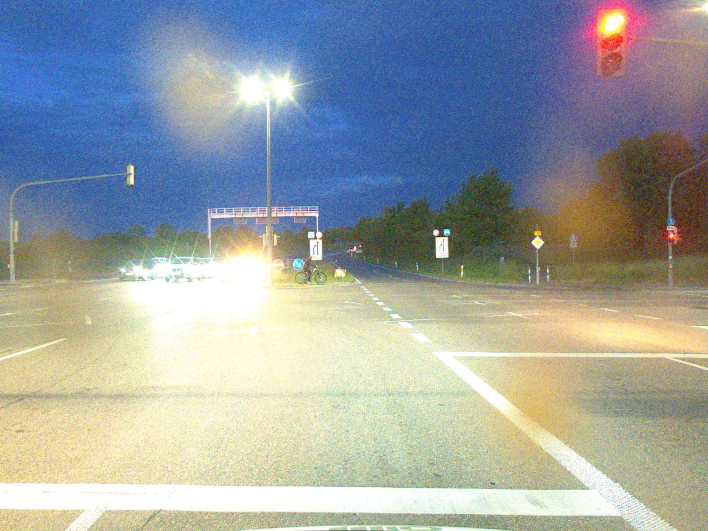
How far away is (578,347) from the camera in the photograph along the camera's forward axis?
13.2 meters

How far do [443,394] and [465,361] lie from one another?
2831 millimetres

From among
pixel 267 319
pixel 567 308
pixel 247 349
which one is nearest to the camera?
pixel 247 349

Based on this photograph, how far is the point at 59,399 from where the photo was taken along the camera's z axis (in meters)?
7.77

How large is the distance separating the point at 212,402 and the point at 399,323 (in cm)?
1088

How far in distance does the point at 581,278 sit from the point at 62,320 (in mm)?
37241

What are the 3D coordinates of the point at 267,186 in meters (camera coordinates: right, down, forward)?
(-5.07, -4.47, 42.02)

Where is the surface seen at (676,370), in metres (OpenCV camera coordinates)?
(4.65, 1.44, 10.36)

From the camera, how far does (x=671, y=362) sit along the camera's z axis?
1117cm

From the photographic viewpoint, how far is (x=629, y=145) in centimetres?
5576

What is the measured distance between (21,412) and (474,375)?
5.64 metres

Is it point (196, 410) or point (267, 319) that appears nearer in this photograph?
point (196, 410)

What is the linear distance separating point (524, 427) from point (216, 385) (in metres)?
3.82

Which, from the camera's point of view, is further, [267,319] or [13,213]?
[13,213]

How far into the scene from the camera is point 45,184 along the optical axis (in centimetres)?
4075

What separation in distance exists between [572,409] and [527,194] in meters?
38.2

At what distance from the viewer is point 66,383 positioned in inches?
345

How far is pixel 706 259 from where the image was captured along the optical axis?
45379mm

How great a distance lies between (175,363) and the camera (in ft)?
34.9

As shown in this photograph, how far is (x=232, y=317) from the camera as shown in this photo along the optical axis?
19704mm

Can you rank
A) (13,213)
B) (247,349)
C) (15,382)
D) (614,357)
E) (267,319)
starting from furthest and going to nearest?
(13,213) → (267,319) → (247,349) → (614,357) → (15,382)

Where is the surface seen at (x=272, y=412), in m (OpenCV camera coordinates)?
(-0.84, 1.44, 7.34)

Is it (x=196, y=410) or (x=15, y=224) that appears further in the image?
(x=15, y=224)
